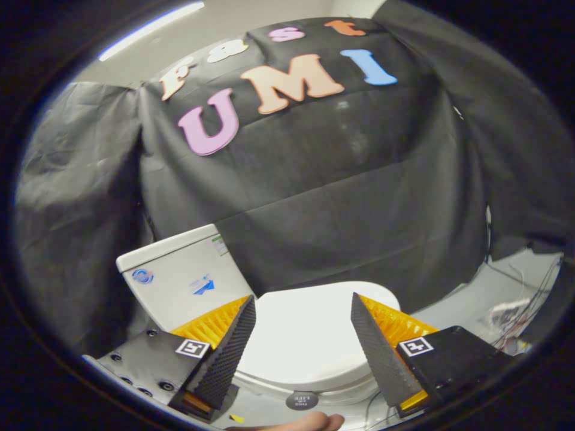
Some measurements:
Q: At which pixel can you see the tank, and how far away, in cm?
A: [182, 278], 42.5 cm
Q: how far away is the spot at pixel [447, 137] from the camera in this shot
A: Approx. 54.5 cm
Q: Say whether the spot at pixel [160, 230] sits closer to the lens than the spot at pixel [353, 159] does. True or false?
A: False
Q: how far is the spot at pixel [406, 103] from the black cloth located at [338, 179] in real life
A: Approx. 47.7 cm
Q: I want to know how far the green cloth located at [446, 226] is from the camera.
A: Not visible
